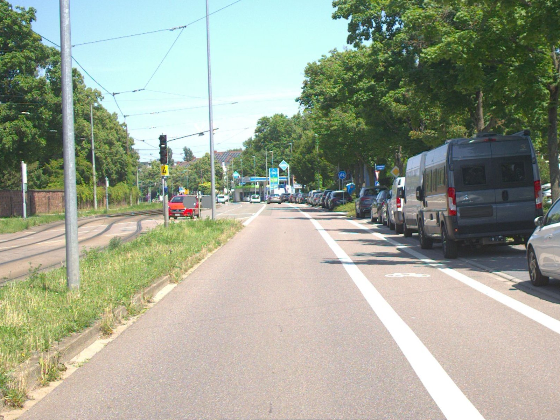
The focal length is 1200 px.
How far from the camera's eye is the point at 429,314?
48.8 ft

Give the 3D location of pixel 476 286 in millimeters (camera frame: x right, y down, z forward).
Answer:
(3133, 1210, 19046)

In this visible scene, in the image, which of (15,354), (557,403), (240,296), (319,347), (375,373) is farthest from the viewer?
(240,296)

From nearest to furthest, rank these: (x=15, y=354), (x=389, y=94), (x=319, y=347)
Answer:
(x=15, y=354) < (x=319, y=347) < (x=389, y=94)

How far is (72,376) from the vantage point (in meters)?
10.2

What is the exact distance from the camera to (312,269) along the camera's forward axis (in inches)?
914

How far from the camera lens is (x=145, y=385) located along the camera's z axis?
9.55 meters

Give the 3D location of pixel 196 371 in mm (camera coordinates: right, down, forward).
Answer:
(-734, 1403, 10501)

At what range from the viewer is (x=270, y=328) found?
13396 mm

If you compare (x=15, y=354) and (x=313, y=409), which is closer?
(x=313, y=409)

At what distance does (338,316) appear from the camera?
48.1 ft

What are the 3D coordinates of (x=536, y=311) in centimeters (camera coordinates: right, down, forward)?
(324, 127, 1514)

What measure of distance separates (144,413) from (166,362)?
2.39m

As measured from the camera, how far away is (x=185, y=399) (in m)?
8.97

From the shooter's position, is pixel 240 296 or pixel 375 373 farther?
pixel 240 296

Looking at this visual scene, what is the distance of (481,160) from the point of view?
1001 inches

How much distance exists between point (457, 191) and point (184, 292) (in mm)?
8969

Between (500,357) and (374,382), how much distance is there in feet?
6.07

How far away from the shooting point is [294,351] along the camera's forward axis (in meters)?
11.5

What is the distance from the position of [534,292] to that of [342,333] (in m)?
6.06

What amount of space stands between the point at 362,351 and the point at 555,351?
1836 millimetres

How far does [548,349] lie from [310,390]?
3.22 m

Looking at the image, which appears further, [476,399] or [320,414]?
[476,399]
